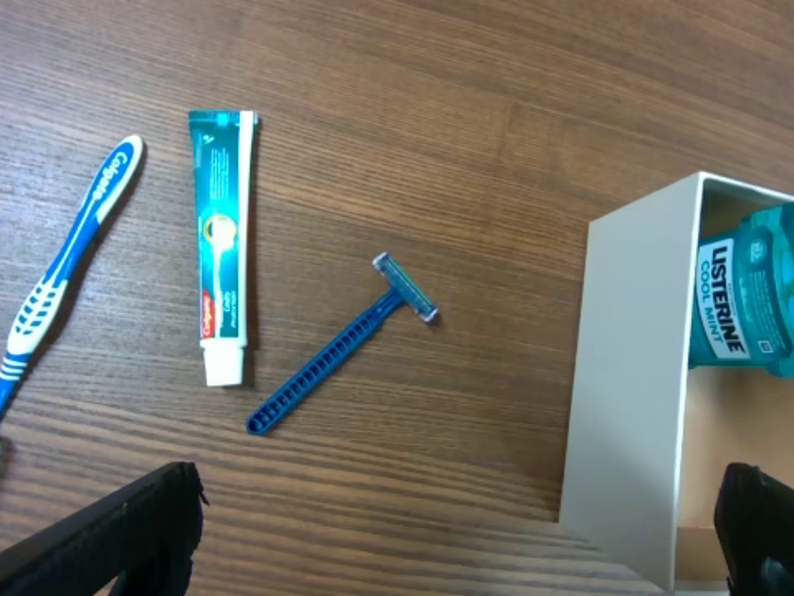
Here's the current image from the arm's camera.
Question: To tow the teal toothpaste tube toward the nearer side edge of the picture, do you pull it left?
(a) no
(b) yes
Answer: b

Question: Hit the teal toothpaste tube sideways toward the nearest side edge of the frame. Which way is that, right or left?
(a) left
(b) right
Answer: a

